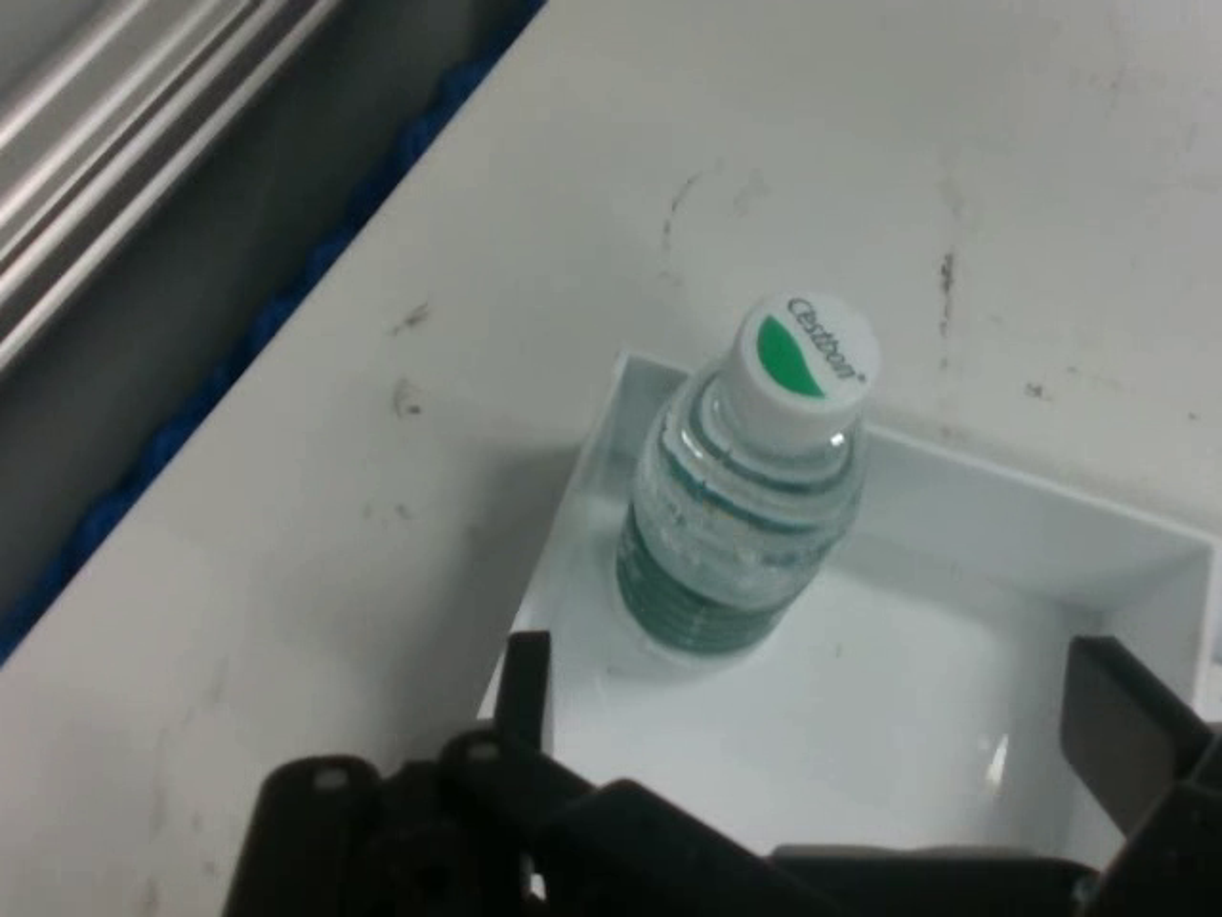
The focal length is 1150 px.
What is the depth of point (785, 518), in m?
0.300
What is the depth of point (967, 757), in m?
0.404
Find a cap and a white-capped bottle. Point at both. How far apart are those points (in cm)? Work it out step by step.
Cap: at (799, 371), depth ~ 26.5 cm
White-capped bottle: at (753, 463), depth ~ 28.6 cm
Difference across the image ~ 2.3 cm
Depth difference = 28.6 - 26.5 = 2.1 cm
Straight-line distance = sqrt(difference across the image**2 + depth difference**2) = sqrt(2.3**2 + 2.1**2) = 3.1 cm
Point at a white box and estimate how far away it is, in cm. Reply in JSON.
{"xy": [892, 717], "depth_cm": 40.8}
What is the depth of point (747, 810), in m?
0.392
